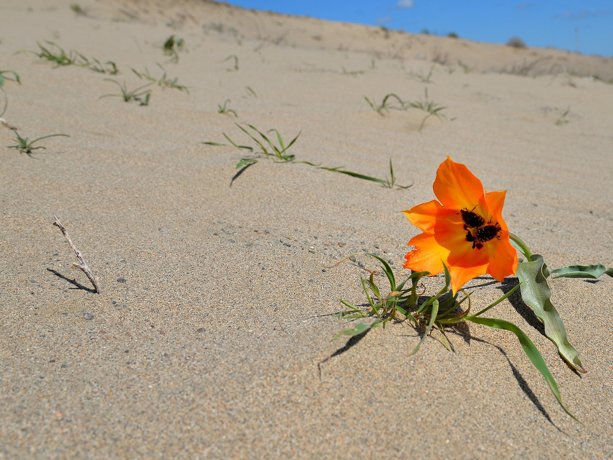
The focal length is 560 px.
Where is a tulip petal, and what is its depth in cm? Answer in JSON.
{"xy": [457, 185], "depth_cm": 33.9}
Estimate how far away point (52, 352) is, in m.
0.300
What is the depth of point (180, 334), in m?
0.324
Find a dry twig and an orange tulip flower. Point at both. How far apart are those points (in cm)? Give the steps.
Dry twig: at (77, 256), depth ≈ 35.4 cm
Orange tulip flower: at (460, 230), depth ≈ 34.3 cm
Offset across the image ≈ 23.9 cm
Depth offset = 35.4 − 34.3 = 1.1 cm
Straight-line distance = √(offset across the image² + depth offset²) = √(23.9² + 1.1²) = 23.9 cm
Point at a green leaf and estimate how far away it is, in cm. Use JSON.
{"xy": [599, 273], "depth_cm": 40.0}
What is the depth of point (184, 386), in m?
0.287
